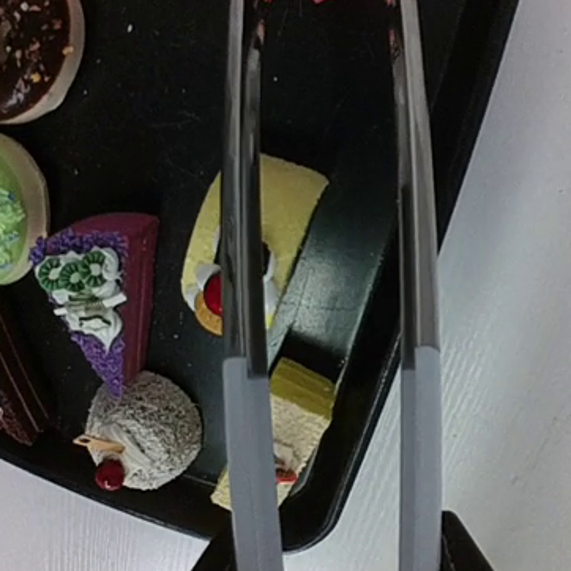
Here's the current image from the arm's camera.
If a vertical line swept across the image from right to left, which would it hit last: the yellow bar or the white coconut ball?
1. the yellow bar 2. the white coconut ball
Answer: 2
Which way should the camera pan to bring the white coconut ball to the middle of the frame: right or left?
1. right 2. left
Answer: 2
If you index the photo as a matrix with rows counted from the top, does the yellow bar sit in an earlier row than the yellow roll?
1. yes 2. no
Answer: 2
